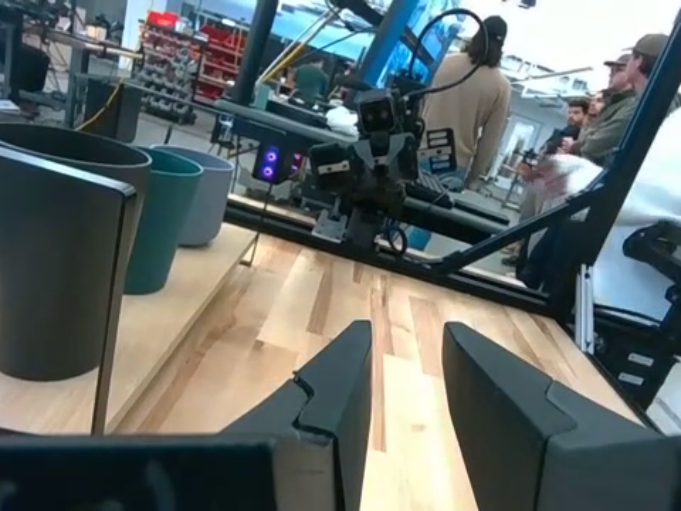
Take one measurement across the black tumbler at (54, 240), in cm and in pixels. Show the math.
True size ≈ 15.0 cm
Edge pixels: (39, 381), (67, 130)
Size in pixels = √((67 − 39)² + (381 − 130)²) = 253 px
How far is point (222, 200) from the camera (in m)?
0.508
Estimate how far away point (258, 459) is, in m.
0.035
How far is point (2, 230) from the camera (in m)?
0.232
